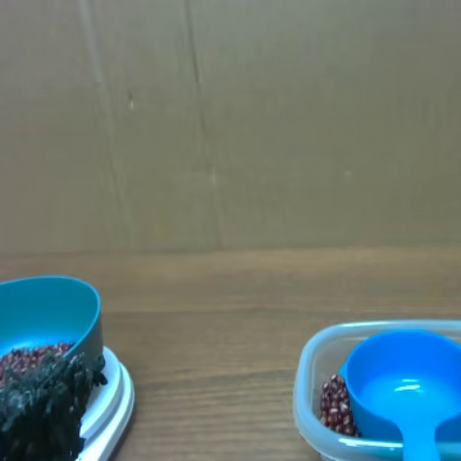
(1) Sideways move to line up with the small blue scoop, please. (in inches) Tell me briefly.
Solution: Maybe 3.5 in right.
(2) Whether the blue bowl @ column 39, row 311 is to the gripper's right.
Solution: no
(3) How far does the blue bowl @ column 39, row 311 lie from the point of view of this shot, in inches? Tell me briefly.
Solution: Maybe 15.0 in.
(4) I need the approach-axis distance from the fingertips to the small blue scoop. (in inches) Answer in a sentence.
Solution: I'd say 6.8 in.
